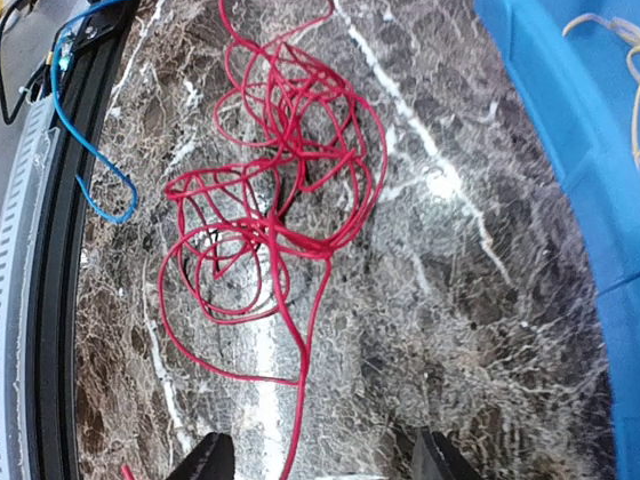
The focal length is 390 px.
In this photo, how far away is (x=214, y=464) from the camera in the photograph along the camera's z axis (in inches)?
3.12

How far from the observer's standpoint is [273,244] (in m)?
0.174

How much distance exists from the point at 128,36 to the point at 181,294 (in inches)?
10.22

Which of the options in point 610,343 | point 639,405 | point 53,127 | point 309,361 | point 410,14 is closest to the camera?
point 639,405

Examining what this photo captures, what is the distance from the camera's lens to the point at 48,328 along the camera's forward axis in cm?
21.4

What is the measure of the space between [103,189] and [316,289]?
0.547 feet

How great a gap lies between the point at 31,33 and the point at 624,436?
0.702 meters

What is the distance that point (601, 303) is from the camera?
0.111 meters

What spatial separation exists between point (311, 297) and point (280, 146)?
3.11 inches

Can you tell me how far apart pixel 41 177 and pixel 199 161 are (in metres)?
0.162

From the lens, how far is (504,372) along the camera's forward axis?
0.139 m

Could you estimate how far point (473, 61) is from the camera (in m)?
0.188

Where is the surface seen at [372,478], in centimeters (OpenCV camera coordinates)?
(2.1, 9.8, 14.0)

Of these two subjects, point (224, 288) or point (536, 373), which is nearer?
point (536, 373)

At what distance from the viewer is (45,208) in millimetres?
249

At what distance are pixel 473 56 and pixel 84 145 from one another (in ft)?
0.907

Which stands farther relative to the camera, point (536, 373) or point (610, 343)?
point (536, 373)

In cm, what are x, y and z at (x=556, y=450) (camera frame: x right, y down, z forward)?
(9.6, 8.4, 12.2)

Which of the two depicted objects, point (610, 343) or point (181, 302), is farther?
point (181, 302)

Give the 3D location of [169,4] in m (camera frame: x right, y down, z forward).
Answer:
(-0.135, -0.214, 0.293)

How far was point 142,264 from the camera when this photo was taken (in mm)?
205

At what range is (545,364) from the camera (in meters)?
0.135

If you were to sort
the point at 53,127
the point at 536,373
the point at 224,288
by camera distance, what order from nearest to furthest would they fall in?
the point at 536,373
the point at 224,288
the point at 53,127
